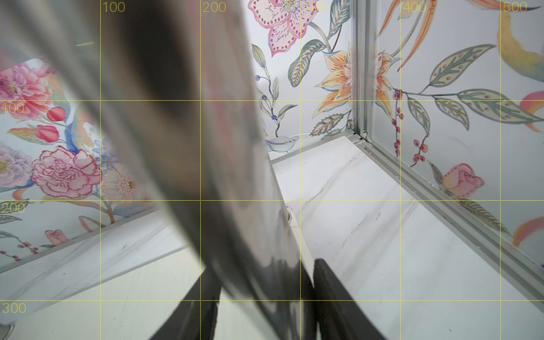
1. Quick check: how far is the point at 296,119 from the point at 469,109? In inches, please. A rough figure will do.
13
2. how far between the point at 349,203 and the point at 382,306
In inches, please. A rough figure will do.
6
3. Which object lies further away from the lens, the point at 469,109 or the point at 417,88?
point at 417,88
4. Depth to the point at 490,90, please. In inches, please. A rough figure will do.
10
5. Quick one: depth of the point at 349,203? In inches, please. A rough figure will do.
14
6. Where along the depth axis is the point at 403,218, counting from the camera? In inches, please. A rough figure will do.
12
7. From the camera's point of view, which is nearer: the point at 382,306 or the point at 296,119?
point at 382,306
